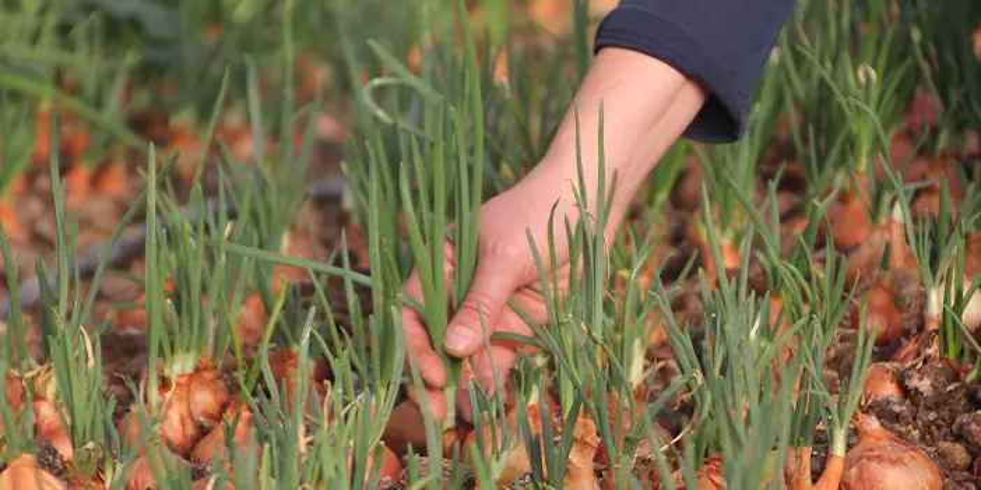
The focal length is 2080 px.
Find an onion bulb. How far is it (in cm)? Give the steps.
Pixel: (190, 405)
Edges: (173, 446), (210, 358)
Size in the image = sqrt((210 - 173)**2 + (446 - 358)**2) = 95 px
Physical size ~ 5.0 cm
Distance = focal length * physical size / size in the image = 2080 * 5.0 / 95 = 109.5 cm
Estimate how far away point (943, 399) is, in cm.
107.8
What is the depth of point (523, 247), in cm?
110.3
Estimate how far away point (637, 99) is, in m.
1.137
